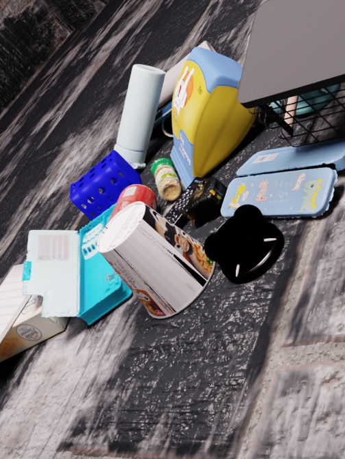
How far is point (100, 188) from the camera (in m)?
1.169
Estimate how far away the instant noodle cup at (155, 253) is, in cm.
83.7
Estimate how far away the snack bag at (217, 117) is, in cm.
105.2
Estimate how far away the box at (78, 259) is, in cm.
102.8
